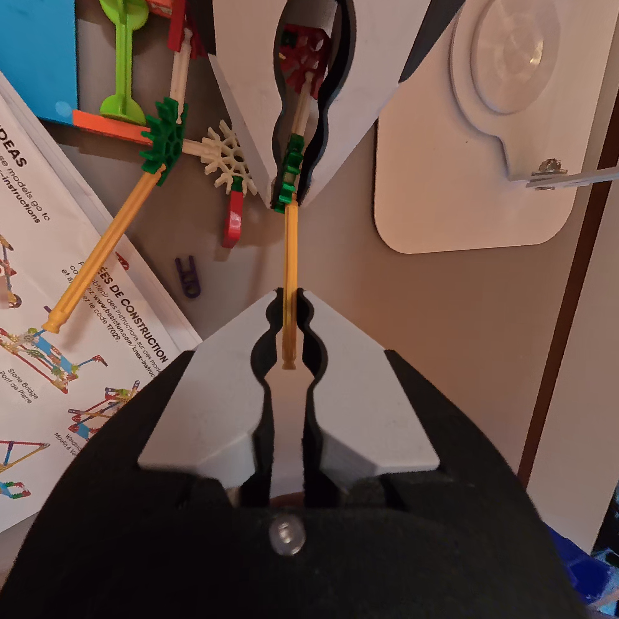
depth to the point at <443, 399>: 8.0 cm
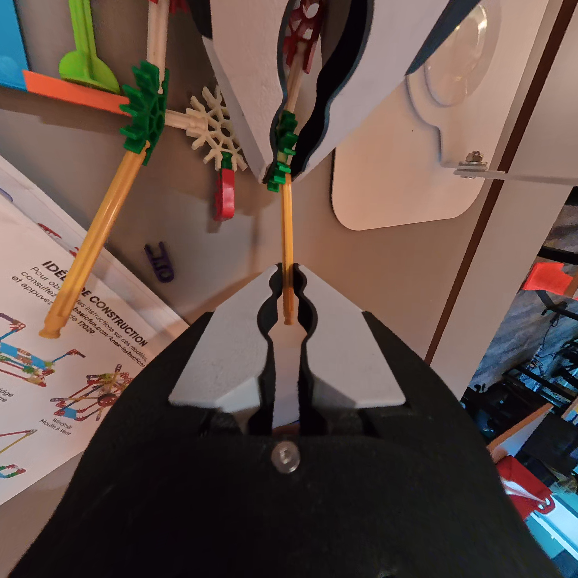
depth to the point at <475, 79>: 16.7 cm
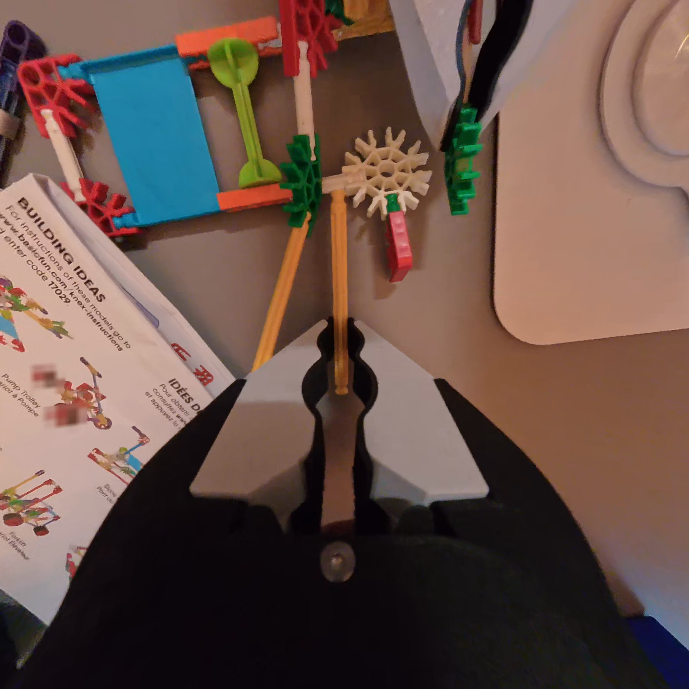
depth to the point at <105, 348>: 12.6 cm
